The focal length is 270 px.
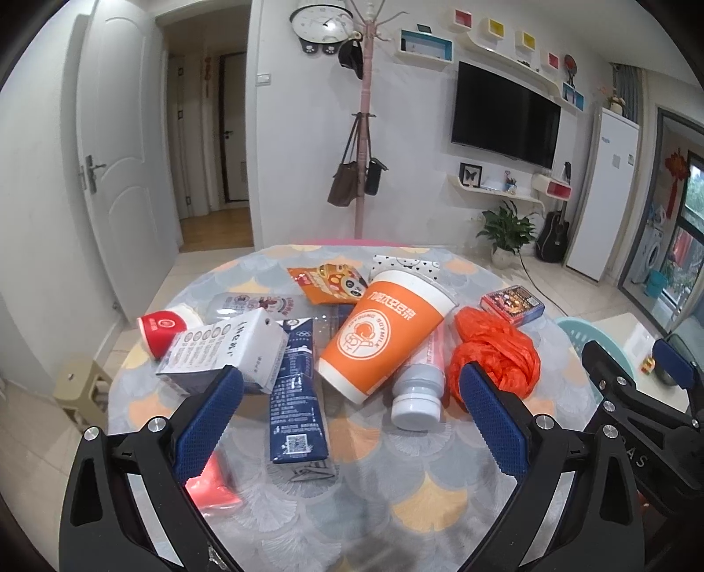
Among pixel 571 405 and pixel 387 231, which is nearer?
pixel 571 405

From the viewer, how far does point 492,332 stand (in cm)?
27.6

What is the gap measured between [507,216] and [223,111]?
10.328 feet

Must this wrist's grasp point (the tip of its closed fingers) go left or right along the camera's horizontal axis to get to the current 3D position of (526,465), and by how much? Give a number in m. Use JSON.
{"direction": "right", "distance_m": 0.048}

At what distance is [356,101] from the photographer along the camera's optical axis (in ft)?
4.468

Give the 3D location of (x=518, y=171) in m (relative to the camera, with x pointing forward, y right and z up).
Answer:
(1.733, 1.346, 0.975)

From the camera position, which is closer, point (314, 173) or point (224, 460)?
point (224, 460)

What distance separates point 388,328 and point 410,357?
3.8 cm

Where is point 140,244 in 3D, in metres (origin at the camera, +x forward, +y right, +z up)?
(1.316, -1.332, 0.301)

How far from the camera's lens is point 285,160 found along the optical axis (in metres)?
1.531

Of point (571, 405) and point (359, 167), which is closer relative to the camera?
point (571, 405)

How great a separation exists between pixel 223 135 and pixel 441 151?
2489 millimetres

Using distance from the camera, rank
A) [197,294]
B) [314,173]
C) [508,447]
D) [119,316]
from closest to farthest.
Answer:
1. [508,447]
2. [197,294]
3. [119,316]
4. [314,173]

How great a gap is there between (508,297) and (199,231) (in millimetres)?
2711

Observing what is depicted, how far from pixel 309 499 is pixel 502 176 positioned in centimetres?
227.2

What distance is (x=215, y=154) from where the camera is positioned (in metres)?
2.549

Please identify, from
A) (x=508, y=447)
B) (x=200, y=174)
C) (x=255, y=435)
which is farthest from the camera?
(x=200, y=174)

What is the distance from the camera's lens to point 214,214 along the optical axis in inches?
108.17

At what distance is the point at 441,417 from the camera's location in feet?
0.730

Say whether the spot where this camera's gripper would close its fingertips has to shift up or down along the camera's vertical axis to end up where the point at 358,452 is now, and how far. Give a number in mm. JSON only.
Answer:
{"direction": "down", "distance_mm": 97}

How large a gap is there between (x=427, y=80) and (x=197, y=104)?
7.591 ft

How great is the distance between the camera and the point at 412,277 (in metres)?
0.229

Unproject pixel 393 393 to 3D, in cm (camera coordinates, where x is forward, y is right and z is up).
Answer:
(22.3, 3.7, -8.7)

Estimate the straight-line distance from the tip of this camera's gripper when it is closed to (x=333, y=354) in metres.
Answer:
0.090

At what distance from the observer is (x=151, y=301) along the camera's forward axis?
143.7 centimetres

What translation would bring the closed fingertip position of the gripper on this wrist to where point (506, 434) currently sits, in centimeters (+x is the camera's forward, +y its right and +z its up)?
(-6.5, 4.8, -0.9)

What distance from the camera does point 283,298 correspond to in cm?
28.8
